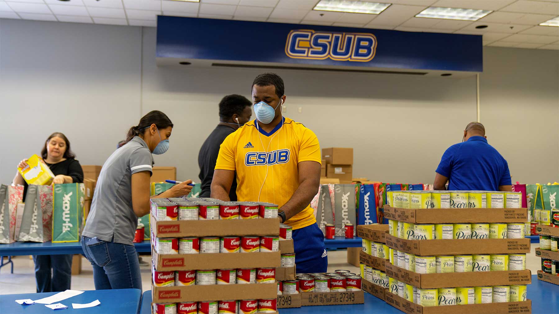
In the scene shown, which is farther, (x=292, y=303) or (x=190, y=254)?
(x=292, y=303)

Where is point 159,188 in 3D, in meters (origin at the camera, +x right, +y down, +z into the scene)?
(-1.07, 0.28, 4.02)

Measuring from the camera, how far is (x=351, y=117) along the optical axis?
336 inches

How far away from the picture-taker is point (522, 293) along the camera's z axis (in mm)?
1867

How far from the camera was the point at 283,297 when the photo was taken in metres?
1.88

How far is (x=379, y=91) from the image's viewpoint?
8.66 metres

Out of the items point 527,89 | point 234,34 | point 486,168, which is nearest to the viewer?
point 486,168

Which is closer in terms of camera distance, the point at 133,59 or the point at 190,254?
the point at 190,254

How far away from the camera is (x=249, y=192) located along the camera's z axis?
7.41 feet

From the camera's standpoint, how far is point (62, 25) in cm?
761

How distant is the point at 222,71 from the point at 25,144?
11.5 ft

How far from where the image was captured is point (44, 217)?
3609mm

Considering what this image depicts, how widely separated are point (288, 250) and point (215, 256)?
0.40 m

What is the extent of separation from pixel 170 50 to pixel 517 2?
5294 millimetres

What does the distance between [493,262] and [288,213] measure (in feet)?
2.90

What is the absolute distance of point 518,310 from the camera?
185 cm

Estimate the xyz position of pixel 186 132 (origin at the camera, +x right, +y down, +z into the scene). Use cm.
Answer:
(-165, -44, 795)

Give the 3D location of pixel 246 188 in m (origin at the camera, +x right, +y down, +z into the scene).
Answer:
(-0.17, 0.16, 2.27)

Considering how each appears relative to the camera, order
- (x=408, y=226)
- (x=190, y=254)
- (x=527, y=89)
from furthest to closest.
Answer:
(x=527, y=89), (x=408, y=226), (x=190, y=254)

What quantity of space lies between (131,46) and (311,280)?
6909 mm

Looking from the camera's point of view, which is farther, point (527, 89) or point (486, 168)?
point (527, 89)

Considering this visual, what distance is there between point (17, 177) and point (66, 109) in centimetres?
393

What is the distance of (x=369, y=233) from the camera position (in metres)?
2.21
